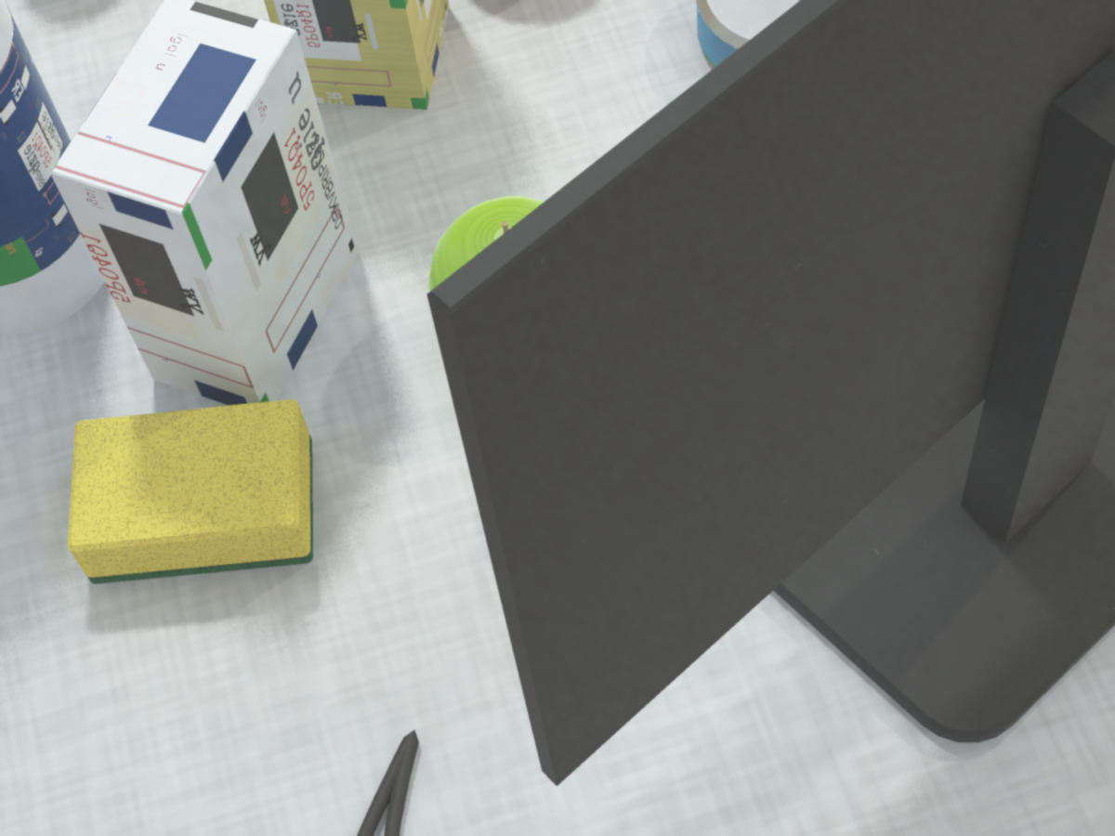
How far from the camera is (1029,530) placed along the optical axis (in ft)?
2.691

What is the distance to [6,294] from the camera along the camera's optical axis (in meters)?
0.892

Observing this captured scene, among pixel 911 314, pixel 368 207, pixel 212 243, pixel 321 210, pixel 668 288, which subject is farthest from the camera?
pixel 368 207

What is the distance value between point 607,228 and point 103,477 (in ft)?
1.464

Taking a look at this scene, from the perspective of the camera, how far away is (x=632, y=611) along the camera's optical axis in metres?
0.628

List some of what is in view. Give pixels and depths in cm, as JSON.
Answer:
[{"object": "sponge", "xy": [191, 492], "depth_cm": 83.0}, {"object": "monitor", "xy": [813, 371], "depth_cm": 60.3}]

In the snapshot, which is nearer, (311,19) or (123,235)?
(123,235)

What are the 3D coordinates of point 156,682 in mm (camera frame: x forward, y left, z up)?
(826, 171, -112)

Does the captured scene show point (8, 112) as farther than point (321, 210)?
No

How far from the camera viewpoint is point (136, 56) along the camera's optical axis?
0.790m

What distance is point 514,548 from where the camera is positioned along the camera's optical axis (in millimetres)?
529

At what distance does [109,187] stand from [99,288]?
18.1cm

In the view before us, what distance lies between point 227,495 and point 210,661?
2.81 inches

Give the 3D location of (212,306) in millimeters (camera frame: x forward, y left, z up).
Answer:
(808, 144, 47)

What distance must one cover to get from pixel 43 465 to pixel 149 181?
0.186m

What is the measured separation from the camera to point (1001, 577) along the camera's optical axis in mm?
811

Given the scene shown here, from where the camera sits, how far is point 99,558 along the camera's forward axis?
0.830 metres

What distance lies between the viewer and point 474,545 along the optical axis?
84.7 centimetres
